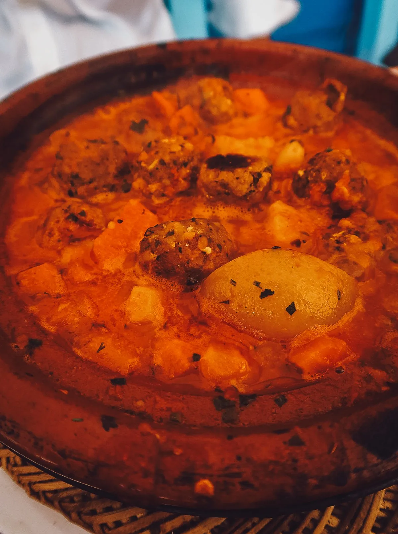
distance camera the browned meatball at pixel (185, 250)
Answer: Around 24.2cm.
Depth comparison between the spot at (14, 112) and the diced carrot at pixel (123, 235): which is farther?
Answer: The spot at (14, 112).
The spot at (161, 149) vs the whole boiled potato at pixel (278, 293): is the first one farther from the camera? (yes/no)
Answer: Yes.
56cm — is the spot at (66, 92) closer than that to the camera? (yes/no)
Answer: Yes.
What distance separates the spot at (162, 313) from the camera?
Answer: Around 24.2cm.
If you measured straight from the browned meatball at pixel (185, 250) to the diced carrot at pixel (123, 235) with a ruler, what would you get?
Answer: Around 3.7cm.
